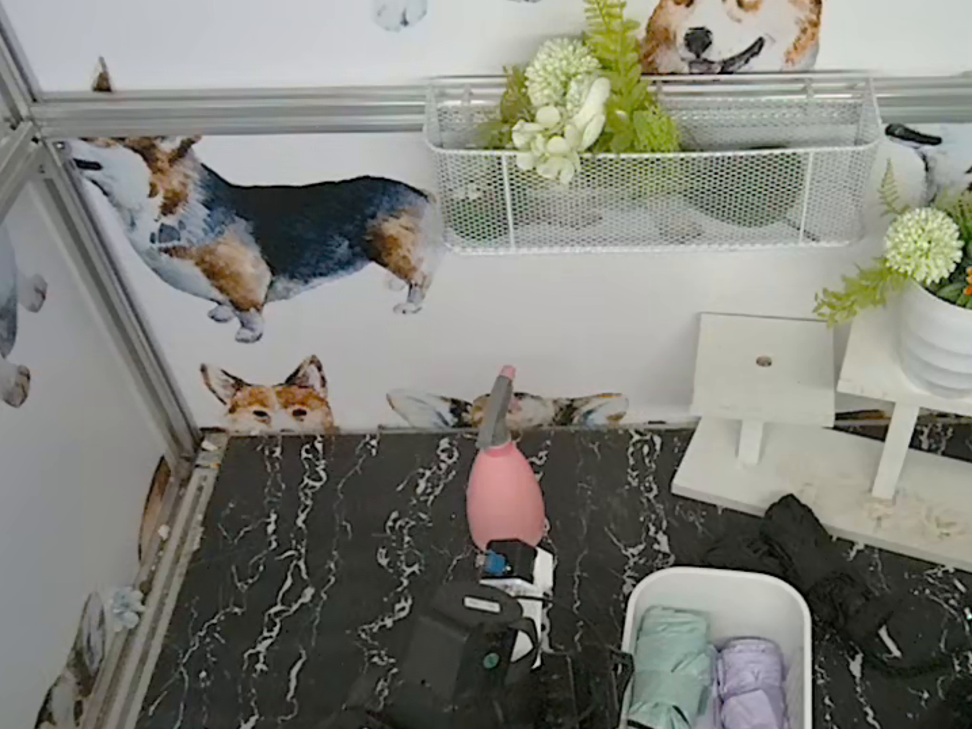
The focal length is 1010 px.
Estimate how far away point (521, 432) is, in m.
1.256
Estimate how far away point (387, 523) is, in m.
1.154
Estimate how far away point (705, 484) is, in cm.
117.3
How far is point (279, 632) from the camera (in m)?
1.064
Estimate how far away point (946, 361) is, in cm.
91.1
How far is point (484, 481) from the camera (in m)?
1.066
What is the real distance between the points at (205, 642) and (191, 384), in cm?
34.4
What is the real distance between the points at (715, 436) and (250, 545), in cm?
55.0
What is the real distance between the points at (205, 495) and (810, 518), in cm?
70.9
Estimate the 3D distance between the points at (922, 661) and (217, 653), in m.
0.723
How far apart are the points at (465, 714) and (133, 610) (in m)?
0.649
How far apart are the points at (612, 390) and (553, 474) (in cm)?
13.6
